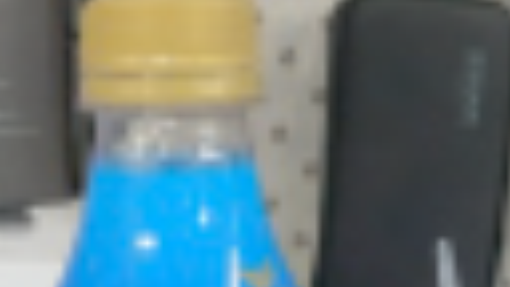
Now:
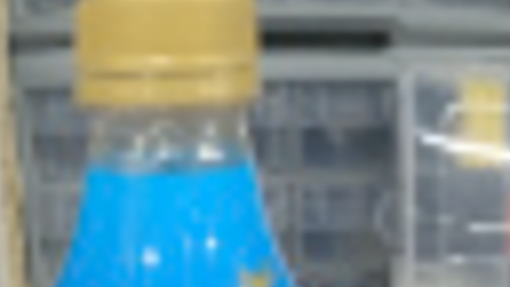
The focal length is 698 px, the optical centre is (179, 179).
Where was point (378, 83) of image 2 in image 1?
out of view
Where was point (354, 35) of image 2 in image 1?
out of view
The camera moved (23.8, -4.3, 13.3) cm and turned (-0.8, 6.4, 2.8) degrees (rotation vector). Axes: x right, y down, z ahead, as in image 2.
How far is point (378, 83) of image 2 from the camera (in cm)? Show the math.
Match in image 1: out of view, so can't triangulate
Depth by eye ≈ 33.2 cm
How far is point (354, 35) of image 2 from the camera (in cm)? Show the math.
Match in image 1: out of view, so can't triangulate
Depth by eye ≈ 33.1 cm
